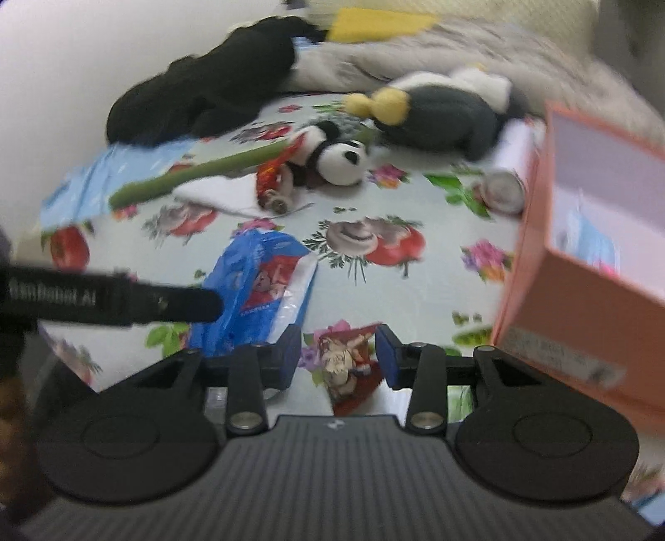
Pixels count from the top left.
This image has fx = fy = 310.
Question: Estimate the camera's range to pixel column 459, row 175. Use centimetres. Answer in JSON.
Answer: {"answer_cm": 38.5}

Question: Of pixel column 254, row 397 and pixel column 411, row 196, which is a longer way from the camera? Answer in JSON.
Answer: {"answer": "pixel column 411, row 196"}

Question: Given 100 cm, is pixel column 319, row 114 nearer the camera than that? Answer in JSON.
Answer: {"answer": true}

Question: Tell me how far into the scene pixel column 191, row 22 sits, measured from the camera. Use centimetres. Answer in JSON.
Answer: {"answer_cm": 119.2}

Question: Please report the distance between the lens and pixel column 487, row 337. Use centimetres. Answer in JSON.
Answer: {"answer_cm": 21.7}

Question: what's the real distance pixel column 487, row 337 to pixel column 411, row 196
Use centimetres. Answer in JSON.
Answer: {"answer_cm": 20.0}

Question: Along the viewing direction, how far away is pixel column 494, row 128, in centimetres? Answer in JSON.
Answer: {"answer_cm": 40.0}

